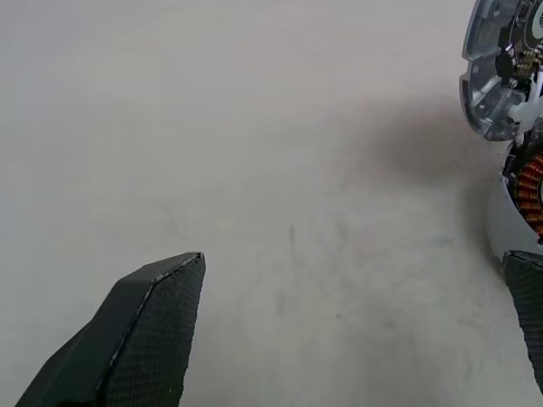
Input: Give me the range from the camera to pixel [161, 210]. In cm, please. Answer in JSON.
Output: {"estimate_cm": 19.9}
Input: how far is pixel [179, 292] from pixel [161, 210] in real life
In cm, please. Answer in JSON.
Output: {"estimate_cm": 11.6}
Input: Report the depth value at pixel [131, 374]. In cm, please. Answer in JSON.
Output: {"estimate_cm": 6.5}
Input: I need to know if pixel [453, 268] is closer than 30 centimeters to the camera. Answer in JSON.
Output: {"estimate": true}
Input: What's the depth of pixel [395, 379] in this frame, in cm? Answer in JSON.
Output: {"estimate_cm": 13.8}
